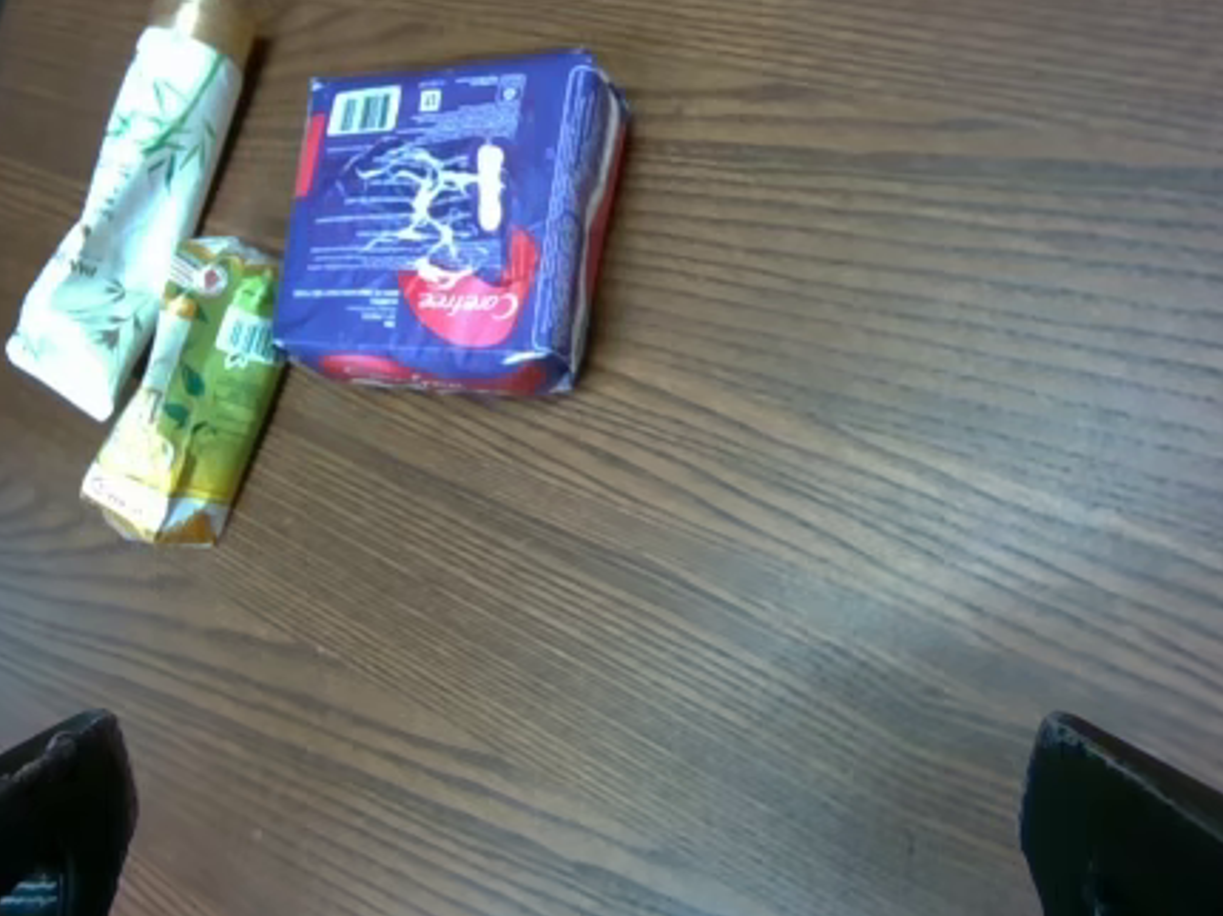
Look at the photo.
(1) How long is the white leaf-printed pack in reality?
Solution: About 203mm.
(2) How long is the packet seen at (166, 473) in reality?
Solution: About 136mm.
(3) In this image, is the packet seen at (166, 473) narrower than 100mm?
Solution: Yes.
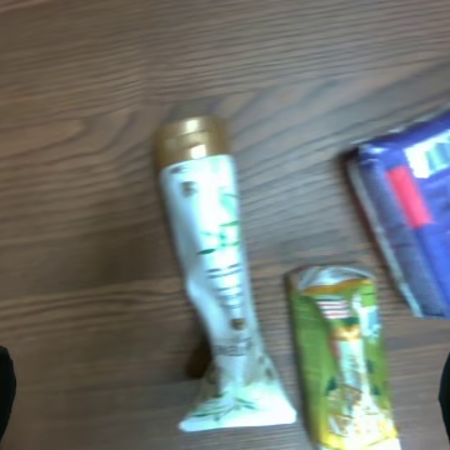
(4) How long is the gold cap in reality?
Solution: About 46mm.
(5) In this image, is the gold cap narrower than 12mm?
Solution: No.
